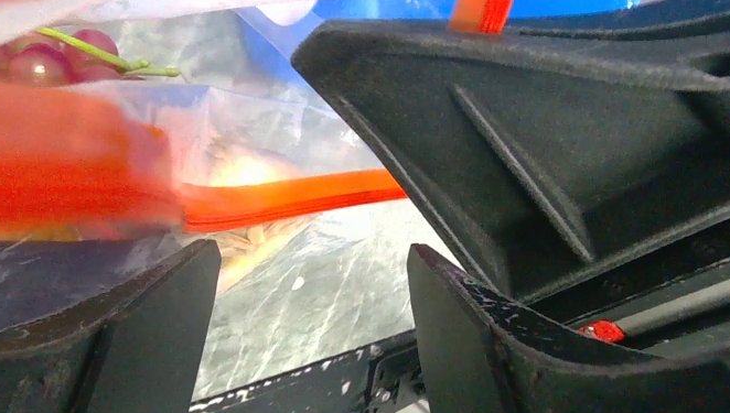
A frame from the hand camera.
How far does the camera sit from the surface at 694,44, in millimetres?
Roughly 93 mm.
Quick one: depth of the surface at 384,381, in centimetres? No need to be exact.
Approximately 45 cm.
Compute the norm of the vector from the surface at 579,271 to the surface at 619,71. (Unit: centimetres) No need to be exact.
About 4 cm.
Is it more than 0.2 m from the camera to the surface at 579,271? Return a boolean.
False
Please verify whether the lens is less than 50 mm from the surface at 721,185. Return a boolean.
False
